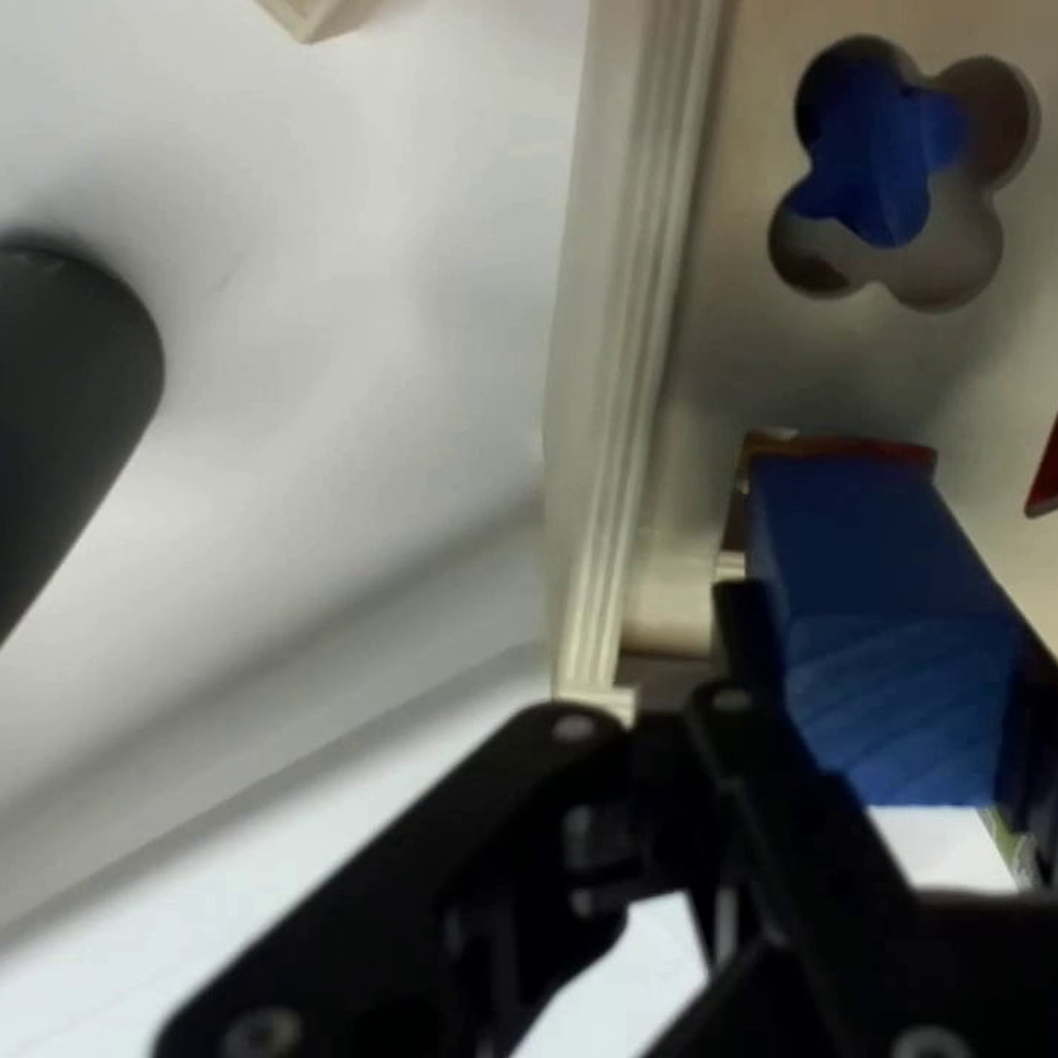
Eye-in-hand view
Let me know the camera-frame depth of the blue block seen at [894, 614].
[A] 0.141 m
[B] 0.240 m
A
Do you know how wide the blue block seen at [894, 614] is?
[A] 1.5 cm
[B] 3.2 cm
B
